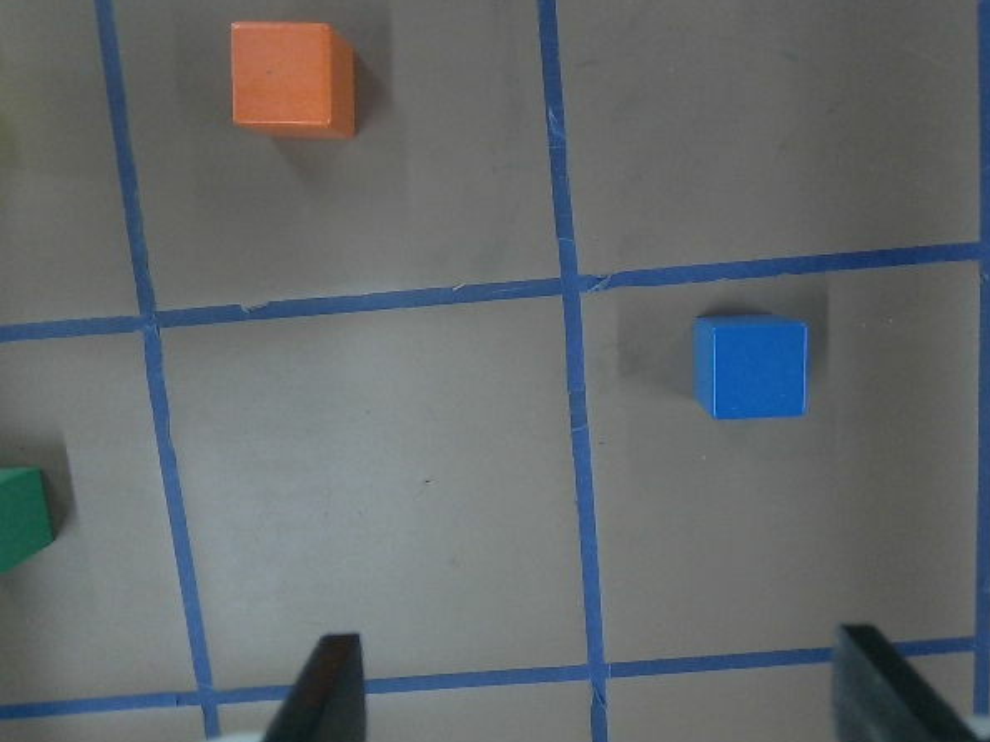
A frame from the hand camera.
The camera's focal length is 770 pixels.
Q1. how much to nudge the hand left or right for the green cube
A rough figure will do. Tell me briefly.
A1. 31 centimetres to the left.

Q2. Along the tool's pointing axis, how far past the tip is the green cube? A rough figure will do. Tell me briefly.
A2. Roughly 28 centimetres ahead of the tips.

